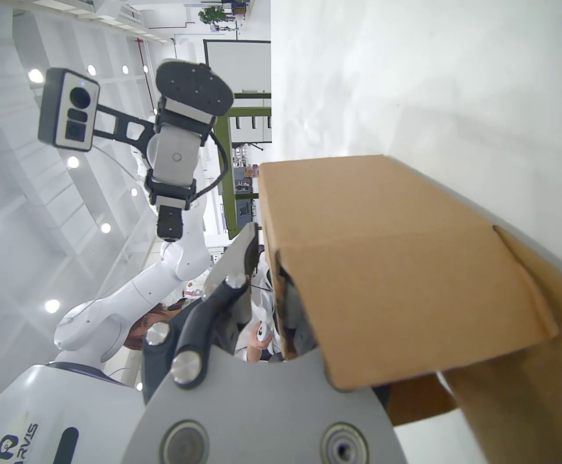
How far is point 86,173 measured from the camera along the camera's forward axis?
13.109ft

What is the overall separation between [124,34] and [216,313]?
675.3 cm

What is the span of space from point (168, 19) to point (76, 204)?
430.6 centimetres

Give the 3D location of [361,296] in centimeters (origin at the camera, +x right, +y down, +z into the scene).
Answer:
(2.4, 2.3, 6.0)

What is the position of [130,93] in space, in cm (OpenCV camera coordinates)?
(-348.9, -296.3, 474.1)

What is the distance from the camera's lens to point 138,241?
5.191 meters

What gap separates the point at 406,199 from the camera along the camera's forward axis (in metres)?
0.089

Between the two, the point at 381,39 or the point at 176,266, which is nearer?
the point at 381,39

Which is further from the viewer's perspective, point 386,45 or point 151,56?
point 151,56

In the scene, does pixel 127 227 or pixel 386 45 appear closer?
pixel 386 45

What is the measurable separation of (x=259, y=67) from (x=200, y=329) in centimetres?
150.2

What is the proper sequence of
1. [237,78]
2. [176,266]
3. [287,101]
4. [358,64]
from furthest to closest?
[237,78]
[176,266]
[287,101]
[358,64]

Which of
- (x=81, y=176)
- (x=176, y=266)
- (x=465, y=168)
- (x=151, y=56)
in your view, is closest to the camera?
(x=465, y=168)

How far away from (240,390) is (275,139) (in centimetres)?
48.6

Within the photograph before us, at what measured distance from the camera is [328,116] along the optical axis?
0.213m

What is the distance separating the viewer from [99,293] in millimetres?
4067

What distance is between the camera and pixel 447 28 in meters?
0.083

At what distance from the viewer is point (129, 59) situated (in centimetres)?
461.9

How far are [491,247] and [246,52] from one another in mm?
1530

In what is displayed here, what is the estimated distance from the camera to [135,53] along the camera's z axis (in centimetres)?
475.3

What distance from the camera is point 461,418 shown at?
3.57 inches

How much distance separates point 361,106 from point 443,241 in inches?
5.13

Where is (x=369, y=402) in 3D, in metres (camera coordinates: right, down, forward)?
(0.023, 0.046, 0.049)
